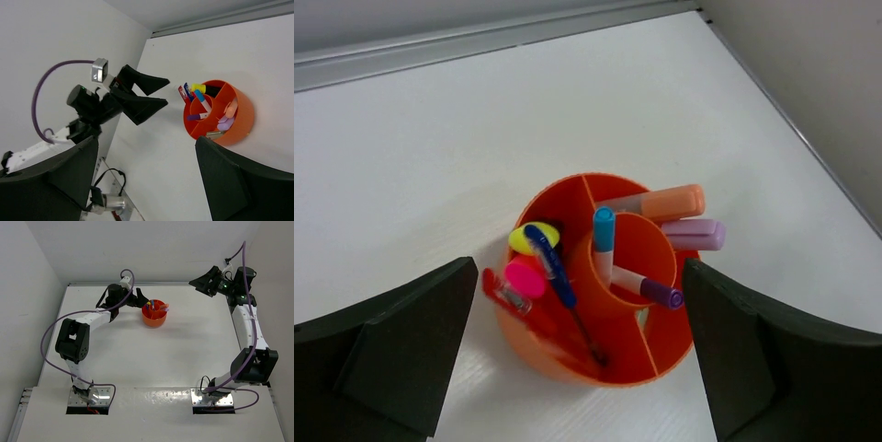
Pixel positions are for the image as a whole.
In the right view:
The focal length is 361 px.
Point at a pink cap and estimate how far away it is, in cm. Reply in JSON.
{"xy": [524, 276], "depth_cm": 20.2}
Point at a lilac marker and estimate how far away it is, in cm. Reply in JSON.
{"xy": [694, 235], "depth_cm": 25.6}
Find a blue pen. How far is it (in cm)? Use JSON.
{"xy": [554, 266], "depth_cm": 20.8}
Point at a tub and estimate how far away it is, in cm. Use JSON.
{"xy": [560, 369], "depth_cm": 20.6}
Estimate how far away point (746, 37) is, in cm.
66.8
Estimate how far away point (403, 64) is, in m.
0.36
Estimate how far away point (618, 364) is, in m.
0.25
